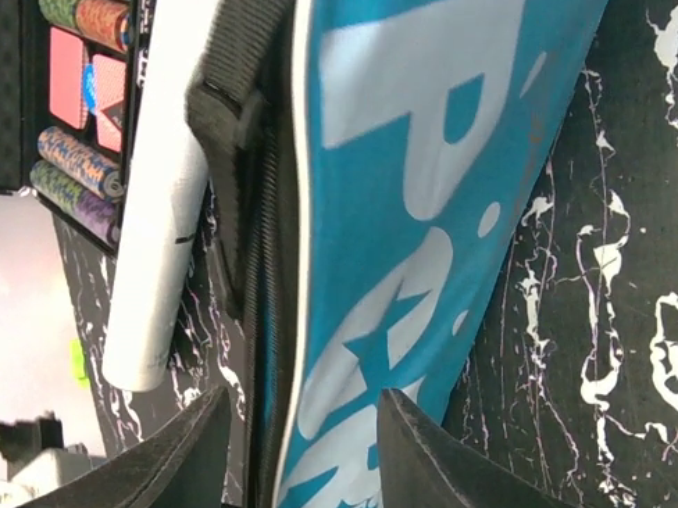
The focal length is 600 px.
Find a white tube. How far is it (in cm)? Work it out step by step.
Location: (167, 175)
Opposite edges: (129, 181), (203, 192)
Size in pixels = √((203 − 129)² + (192 − 181)²) = 75 px
Real size ≈ 6.4 cm
Depth = focal length × real size / size in pixels = 600 × 6.4 / 75 = 51.2 cm
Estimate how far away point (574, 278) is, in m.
0.340
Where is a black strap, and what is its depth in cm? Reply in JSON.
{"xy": [224, 99], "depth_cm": 13.8}
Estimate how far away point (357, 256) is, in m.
0.186
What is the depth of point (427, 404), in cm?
36.4
